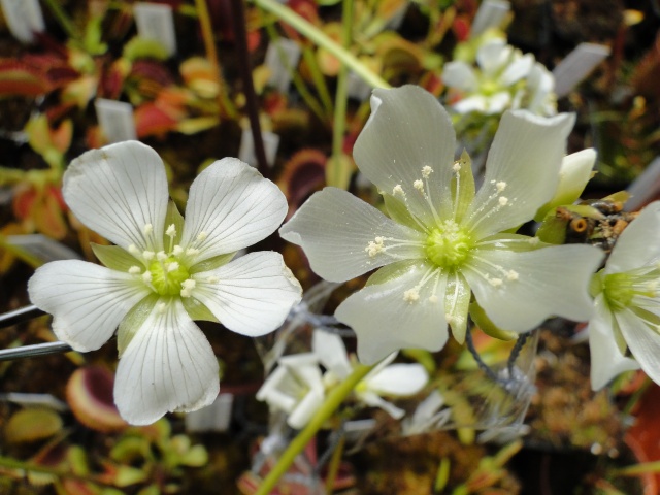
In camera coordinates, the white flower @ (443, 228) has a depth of 0.078 m.
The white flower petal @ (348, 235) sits 0.073 m from the camera.
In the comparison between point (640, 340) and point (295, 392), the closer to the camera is point (640, 340).
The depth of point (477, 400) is 0.094 m.
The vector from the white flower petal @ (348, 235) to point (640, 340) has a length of 0.026 m.
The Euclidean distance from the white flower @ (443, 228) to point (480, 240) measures 0.003 m.
